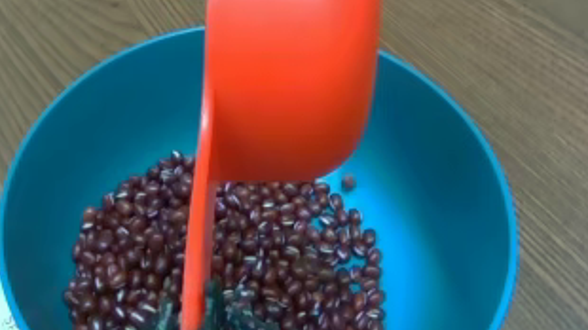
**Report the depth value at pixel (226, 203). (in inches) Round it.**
10

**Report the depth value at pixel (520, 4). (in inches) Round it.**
18

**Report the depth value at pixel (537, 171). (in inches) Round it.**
14

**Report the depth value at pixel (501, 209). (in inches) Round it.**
8

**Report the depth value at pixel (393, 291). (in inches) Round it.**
10

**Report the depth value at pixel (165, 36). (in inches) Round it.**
10

